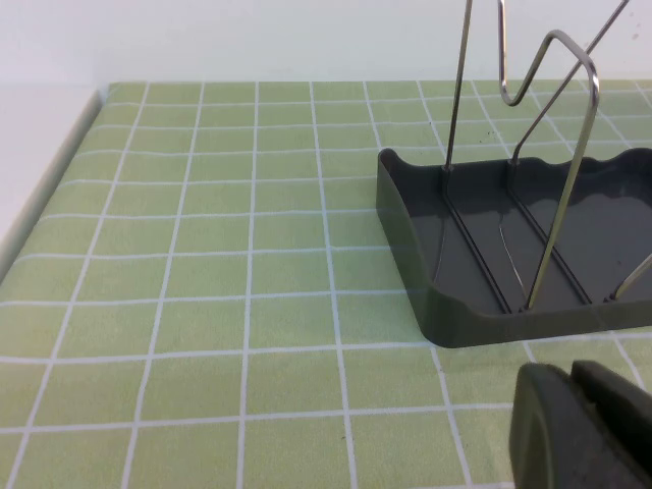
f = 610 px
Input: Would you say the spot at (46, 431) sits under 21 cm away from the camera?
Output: Nope
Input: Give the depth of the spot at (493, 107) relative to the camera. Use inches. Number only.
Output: 22.0
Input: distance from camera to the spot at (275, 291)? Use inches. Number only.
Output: 14.5
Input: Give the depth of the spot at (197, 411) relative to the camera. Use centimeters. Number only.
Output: 30.3
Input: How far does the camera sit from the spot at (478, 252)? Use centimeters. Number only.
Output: 39.5
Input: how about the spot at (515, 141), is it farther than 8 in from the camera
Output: Yep
